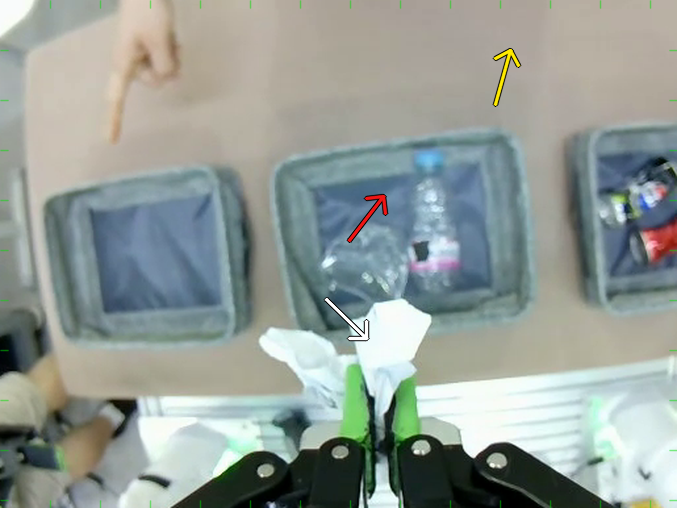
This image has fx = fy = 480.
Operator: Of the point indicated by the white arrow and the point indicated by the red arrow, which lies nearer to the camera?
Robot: the point indicated by the white arrow
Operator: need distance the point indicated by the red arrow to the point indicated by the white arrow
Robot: 18 inches
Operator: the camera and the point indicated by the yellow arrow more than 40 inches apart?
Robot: nope
